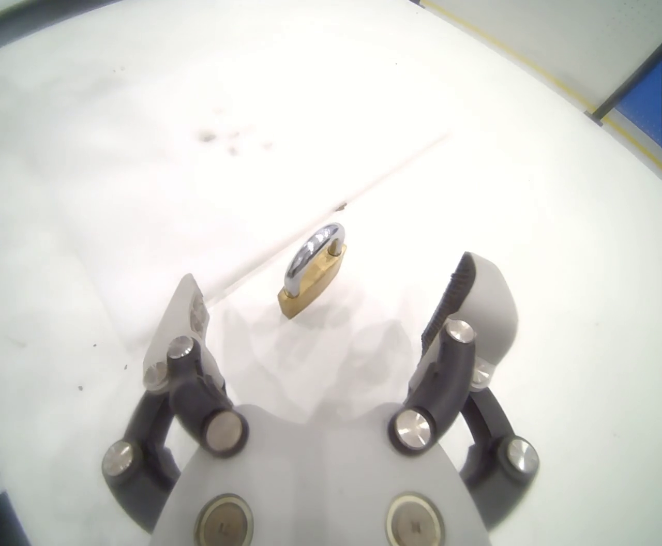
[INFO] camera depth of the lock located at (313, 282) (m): 0.134
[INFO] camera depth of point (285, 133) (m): 0.208
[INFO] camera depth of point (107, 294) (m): 0.142
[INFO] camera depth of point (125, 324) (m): 0.137
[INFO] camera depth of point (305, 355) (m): 0.141
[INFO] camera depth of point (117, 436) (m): 0.116
